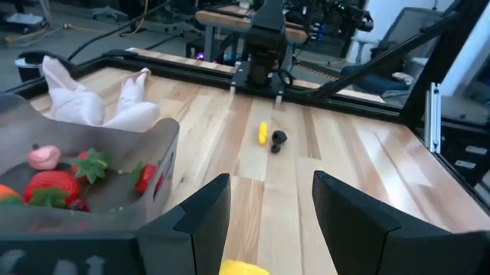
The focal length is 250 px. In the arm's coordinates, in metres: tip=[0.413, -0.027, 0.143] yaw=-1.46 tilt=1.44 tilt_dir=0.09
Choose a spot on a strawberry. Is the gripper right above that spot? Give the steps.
Strawberry: pixel (53, 186)
Spot straight below the gripper: below the image
Offset right in the image ≈ -0.170 m
Offset up in the image ≈ 0.089 m
Image right, in the arm's axes = (cos(yaw), sin(yaw)) = (cos(-1.46), sin(-1.46)) = (0.111, -0.994)
Image up, in the arm's axes = (-sin(yaw), cos(yaw)) = (0.994, 0.111)
Move = offset right × image right + offset up × image up = -0.170 × (0.111, -0.994) + 0.089 × (0.994, 0.111) = (0.070, 0.179) m
Goal = tip + move = (0.413, -0.027) + (0.070, 0.179) = (0.483, 0.152) m
Distance to move = √(0.070² + 0.179²) = 0.192 m
Lined up (within 0.02 m)? 0.192 ≥ 0.02, so no
